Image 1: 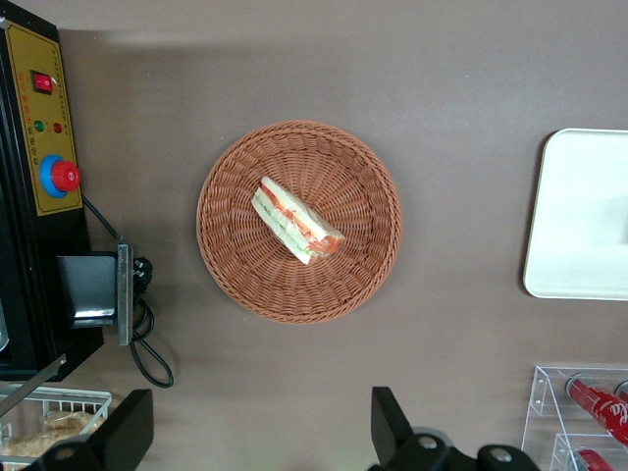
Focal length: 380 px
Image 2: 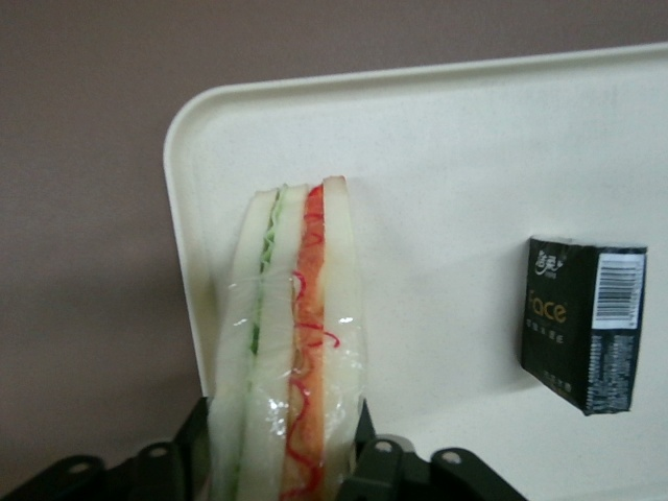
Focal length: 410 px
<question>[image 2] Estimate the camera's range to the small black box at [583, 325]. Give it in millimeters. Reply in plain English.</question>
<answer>Somewhere near 177 millimetres.</answer>
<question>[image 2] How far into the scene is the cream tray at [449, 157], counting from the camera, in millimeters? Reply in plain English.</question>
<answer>Maybe 214 millimetres.</answer>
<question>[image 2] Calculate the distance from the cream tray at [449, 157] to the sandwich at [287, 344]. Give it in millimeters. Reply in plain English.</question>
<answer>That's roughly 139 millimetres.</answer>
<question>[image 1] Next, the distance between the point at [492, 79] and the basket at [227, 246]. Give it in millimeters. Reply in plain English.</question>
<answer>About 465 millimetres, straight-line.</answer>
